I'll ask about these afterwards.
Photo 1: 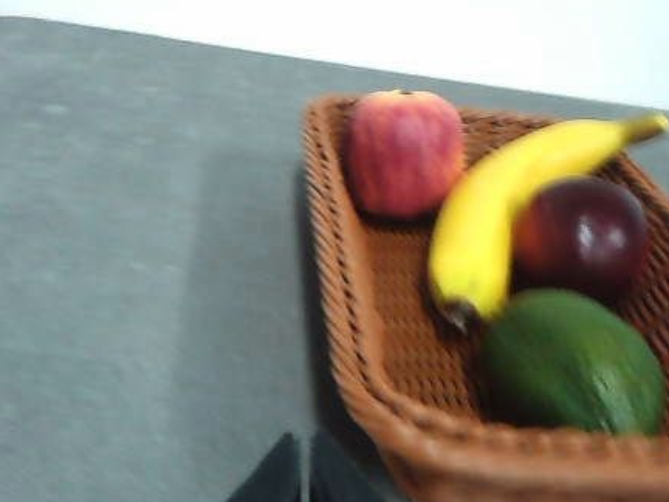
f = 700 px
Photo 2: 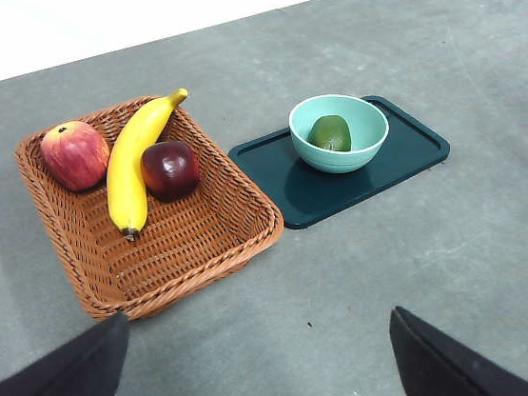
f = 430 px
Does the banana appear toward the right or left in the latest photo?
Left.
